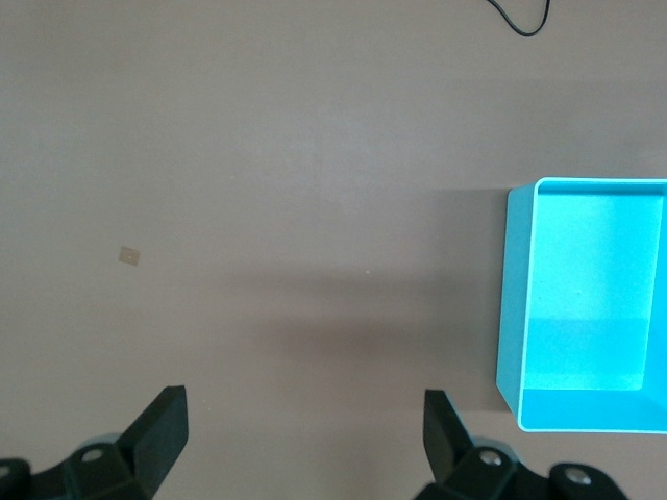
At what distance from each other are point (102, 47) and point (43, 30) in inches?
3.30

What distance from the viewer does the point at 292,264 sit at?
58.9 centimetres

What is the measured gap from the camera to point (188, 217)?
1.915 ft

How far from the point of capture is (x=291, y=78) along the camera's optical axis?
558 mm

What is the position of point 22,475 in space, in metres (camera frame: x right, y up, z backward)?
(-0.080, -0.057, -0.103)

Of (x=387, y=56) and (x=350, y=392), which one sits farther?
(x=350, y=392)

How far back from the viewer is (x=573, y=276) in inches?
22.99

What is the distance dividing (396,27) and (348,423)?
22.78 inches

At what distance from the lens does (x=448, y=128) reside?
1.847 ft

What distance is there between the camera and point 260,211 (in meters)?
0.581

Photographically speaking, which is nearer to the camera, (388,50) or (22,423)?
(388,50)

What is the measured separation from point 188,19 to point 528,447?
0.803 m

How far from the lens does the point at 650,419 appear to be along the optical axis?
53.0 cm

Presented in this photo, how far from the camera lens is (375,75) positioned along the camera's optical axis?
0.555 m

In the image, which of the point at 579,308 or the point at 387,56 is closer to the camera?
the point at 387,56

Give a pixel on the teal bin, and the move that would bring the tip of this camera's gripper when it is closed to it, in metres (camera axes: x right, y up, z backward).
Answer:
(507, 303), offset (0.252, -0.014, -0.403)

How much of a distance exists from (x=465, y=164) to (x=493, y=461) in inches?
20.45

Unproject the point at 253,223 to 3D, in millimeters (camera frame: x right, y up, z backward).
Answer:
(-119, 41, -583)
